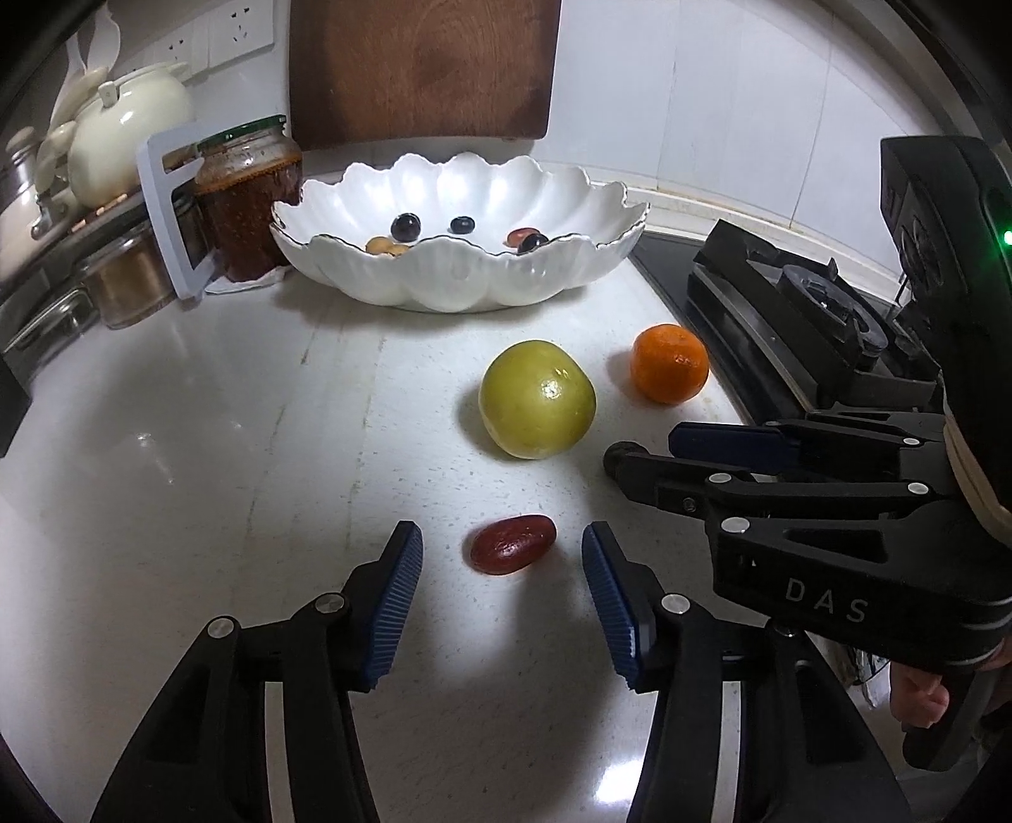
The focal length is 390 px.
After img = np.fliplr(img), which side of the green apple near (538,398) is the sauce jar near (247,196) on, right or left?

Right.

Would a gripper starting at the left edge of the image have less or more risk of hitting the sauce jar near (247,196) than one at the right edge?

More.

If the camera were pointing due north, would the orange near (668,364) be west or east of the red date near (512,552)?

East.

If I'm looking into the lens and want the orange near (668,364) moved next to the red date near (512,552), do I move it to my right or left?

Right.

